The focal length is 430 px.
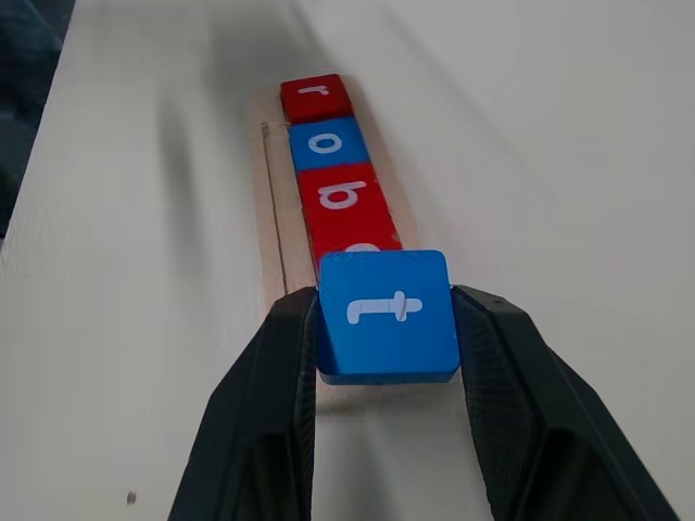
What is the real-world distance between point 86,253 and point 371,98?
147 mm

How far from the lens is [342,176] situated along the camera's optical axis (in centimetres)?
15.4

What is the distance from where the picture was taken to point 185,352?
0.472ft

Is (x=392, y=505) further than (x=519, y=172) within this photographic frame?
No

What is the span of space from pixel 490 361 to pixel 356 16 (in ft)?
0.81

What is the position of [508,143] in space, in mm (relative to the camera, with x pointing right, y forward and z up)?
(75, 191, 53)

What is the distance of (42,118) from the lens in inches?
8.61

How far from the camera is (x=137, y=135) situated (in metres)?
0.21

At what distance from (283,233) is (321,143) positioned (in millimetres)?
39

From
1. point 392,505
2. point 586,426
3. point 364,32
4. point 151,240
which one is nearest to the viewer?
point 586,426

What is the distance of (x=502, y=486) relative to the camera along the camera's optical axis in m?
0.07

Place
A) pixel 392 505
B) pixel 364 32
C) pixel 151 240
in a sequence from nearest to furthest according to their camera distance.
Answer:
pixel 392 505, pixel 151 240, pixel 364 32

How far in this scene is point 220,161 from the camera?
0.19 m

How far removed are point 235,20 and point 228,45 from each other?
0.03m

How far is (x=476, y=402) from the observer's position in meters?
0.08

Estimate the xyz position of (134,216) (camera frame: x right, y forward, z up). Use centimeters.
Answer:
(-8.7, 17.9, 1.9)

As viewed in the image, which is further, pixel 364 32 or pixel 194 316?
pixel 364 32

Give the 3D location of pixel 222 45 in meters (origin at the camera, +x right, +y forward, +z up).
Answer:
(-0.070, 0.249, 0.127)

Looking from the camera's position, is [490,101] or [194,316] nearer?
[194,316]

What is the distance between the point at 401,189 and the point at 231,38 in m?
0.15

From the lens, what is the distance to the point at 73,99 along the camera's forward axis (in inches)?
8.89

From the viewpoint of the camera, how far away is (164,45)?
0.828 ft

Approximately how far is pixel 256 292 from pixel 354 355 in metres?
0.07
